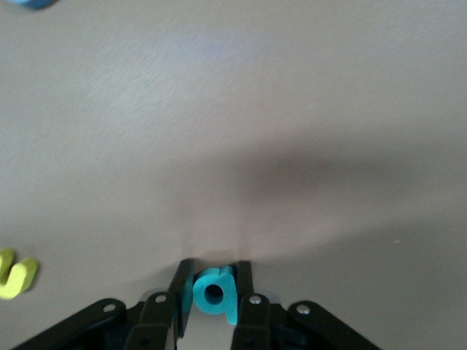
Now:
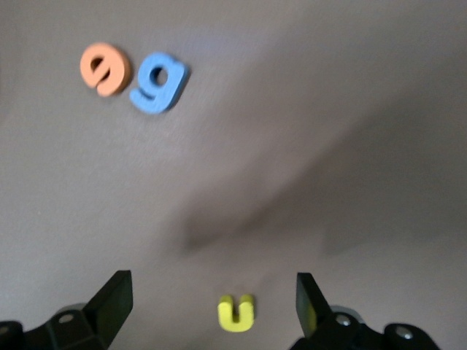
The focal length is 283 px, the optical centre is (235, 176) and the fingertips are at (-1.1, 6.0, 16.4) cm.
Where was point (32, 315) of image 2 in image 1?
out of view
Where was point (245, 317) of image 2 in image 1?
[13, 281]
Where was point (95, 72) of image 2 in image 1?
out of view
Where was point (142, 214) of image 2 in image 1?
out of view
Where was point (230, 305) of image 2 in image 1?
[6, 262]
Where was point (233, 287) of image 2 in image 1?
[21, 244]
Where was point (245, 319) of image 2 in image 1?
[13, 283]
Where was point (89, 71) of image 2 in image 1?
out of view
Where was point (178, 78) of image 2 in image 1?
out of view
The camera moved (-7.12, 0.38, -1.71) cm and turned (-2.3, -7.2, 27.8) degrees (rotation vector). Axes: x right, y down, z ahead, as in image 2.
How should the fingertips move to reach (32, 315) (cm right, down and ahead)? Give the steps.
Same point in image 1: out of view, so can't triangulate
Estimated depth ≈ 21.1 cm
Right of the camera ≈ -15.3 cm
Down from the camera ≈ 10.5 cm
Offset = (right, down, depth) - fingertips = (-15.3, 10.5, 21.1) - (-1.1, 6.0, 16.4) = (-14.2, 4.5, 4.7) cm
Would the fingertips close on that exact spot? no
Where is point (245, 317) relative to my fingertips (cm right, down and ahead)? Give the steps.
Same point in image 1: (13, 281)
Lens distortion: small
Without the rotation = (13, 281) rotated by (2.3, 7.2, -27.8) degrees = (131, 337)
Disparity in x = 131 - 245 = -114 px
Pixels from centre = 131 - 235 = -104 px
Depth = (focal length * move right - pixels from centre * move ahead) / disparity = (283 * (-7.12) - (-104) * (-1.71)) / (-114) = (-2014.96 - 177.84) / (-114) = -2192.8 / (-114) = 19.2 cm
Right of the camera = (x - centre x) * depth / focal length = (245 - 235) * 19.2 / 283 = 0.7 cm
Down from the camera = (y - centre y) * depth / focal length = (317 - 176) * 19.2 / 283 = 9.6 cm
Offset = (right, down, depth) - fingertips = (0.7, 9.6, 19.2) - (-1.1, 6.0, 16.4) = (1.8, 3.6, 2.8) cm
Would the fingertips close on that exact spot? no
